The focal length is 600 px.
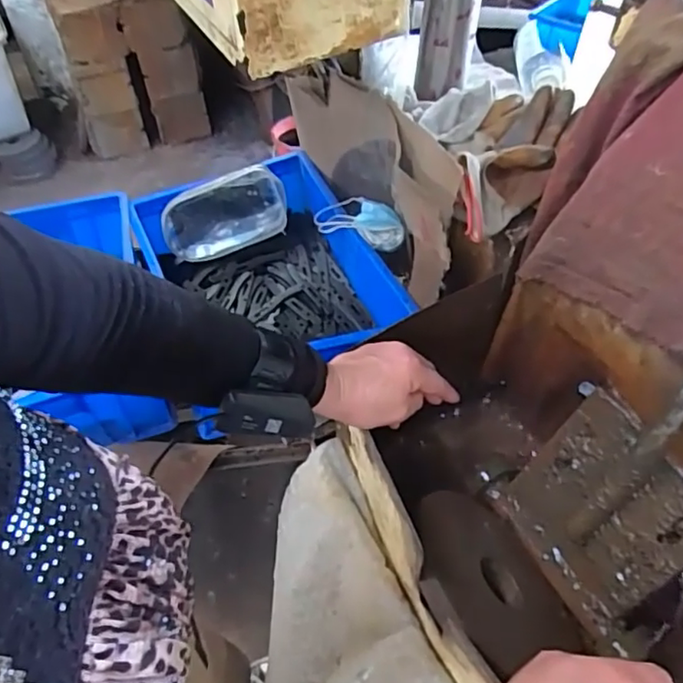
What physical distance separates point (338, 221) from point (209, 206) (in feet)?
0.739

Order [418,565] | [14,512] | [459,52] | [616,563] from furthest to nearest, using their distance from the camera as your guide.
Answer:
[459,52] → [616,563] → [418,565] → [14,512]

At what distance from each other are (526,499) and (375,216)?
419 millimetres

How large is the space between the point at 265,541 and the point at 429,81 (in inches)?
40.02

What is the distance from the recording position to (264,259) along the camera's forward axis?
0.949 meters

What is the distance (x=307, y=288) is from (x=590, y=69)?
476 mm

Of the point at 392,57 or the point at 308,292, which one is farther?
the point at 308,292

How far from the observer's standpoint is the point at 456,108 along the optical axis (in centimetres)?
71.5

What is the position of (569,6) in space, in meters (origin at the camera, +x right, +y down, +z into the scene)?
(0.368, -0.545, 1.001)

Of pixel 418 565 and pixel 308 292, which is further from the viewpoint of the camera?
pixel 308 292

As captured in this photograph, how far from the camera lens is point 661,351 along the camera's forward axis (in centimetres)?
50.2

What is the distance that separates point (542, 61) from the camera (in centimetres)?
81.3

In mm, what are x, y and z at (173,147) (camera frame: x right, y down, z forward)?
(-640, -735, 2247)

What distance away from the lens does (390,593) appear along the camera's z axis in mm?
574

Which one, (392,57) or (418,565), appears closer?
(418,565)

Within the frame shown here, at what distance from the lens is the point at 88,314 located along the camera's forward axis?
33.4 centimetres

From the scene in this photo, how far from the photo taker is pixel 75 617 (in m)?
0.229

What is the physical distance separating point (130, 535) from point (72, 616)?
0.142 feet

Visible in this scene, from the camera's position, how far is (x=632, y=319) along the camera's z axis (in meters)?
0.515

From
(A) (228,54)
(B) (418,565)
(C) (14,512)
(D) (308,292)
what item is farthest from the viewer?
(D) (308,292)

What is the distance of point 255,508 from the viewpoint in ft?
4.558

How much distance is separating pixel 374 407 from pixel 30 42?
2.444 m

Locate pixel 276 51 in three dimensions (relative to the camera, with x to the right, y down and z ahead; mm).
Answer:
(-66, -292, 602)
